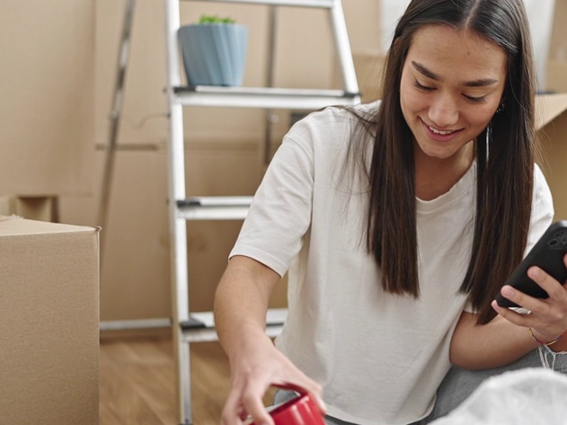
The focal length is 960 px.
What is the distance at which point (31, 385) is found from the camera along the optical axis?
1084mm

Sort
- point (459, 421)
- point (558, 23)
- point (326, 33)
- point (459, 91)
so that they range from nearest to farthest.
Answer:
point (459, 421), point (459, 91), point (558, 23), point (326, 33)

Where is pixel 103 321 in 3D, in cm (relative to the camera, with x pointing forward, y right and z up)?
(279, -51, -31)

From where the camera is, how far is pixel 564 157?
70.5 inches

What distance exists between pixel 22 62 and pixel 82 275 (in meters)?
0.97

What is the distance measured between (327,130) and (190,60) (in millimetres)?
872

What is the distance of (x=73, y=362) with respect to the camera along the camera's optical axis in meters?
1.11

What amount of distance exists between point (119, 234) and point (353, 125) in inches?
65.0

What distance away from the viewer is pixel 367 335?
1.21 m

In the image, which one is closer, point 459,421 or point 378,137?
point 459,421

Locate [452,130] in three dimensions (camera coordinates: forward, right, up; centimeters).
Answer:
(110, 20, 9)

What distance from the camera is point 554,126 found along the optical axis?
180 centimetres

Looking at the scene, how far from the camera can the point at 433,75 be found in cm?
108

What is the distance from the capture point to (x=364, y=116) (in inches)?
49.3

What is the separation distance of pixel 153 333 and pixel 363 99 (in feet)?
3.27

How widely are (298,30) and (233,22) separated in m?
0.91

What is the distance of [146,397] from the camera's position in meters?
2.14

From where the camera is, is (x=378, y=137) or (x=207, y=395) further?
(x=207, y=395)

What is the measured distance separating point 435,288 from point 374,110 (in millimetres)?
250

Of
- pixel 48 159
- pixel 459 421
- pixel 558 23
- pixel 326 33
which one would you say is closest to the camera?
pixel 459 421

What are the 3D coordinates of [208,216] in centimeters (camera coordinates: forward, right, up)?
(194, -15, -1)

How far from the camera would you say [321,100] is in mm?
2027
